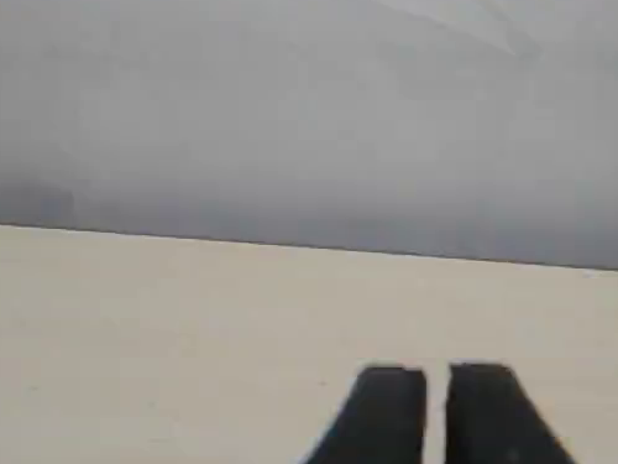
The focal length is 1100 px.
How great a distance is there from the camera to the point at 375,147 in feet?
2.374

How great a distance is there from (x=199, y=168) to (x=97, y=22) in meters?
0.113

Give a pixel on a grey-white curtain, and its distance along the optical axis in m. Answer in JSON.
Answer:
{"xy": [366, 5], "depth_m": 0.687}

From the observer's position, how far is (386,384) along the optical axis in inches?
4.36

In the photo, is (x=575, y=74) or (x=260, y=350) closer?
(x=260, y=350)

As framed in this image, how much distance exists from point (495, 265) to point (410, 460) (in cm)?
61.7

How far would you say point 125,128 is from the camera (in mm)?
738

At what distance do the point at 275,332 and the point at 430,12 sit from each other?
0.227 metres

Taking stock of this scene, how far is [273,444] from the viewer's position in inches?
19.82

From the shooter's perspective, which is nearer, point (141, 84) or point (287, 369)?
point (287, 369)

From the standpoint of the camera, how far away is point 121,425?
20.23 inches

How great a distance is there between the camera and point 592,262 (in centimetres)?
73.8

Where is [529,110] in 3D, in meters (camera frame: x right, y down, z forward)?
(0.142, -0.078, 0.701)

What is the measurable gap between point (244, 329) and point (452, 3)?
24.3 cm

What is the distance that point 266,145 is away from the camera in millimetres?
731

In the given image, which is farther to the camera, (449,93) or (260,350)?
(449,93)

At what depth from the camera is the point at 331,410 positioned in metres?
0.532

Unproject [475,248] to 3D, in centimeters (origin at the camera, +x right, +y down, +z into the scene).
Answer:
(11.3, 1.1, 74.4)
